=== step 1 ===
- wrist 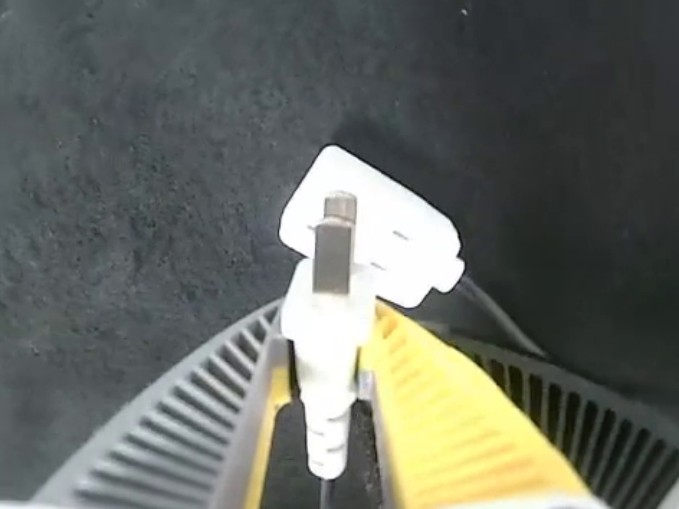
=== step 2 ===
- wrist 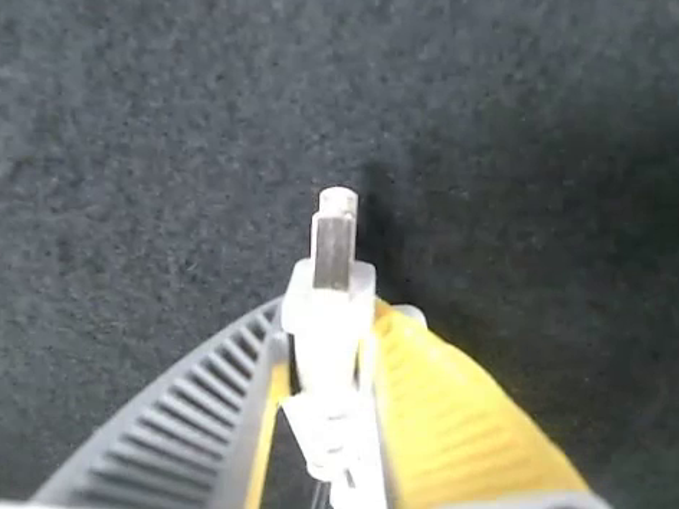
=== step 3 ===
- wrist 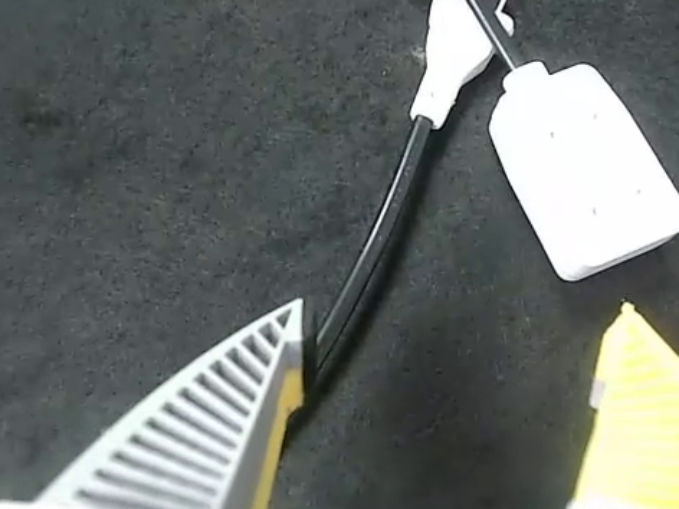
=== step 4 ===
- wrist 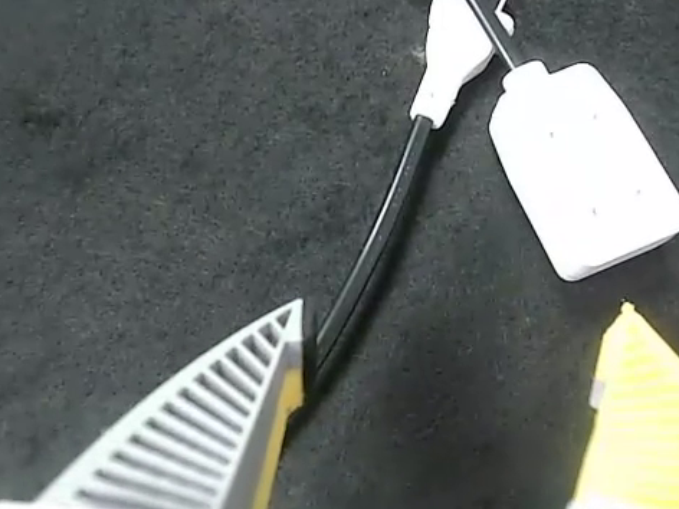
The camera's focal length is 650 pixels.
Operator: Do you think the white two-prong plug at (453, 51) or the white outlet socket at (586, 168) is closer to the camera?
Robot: white outlet socket
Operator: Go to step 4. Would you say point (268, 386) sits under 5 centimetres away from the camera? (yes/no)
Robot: no
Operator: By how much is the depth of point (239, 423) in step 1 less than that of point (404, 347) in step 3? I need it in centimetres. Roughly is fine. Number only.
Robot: 7
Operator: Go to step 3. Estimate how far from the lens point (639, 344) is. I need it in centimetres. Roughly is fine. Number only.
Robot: 11
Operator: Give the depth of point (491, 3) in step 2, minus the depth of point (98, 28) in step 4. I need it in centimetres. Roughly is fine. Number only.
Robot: -10
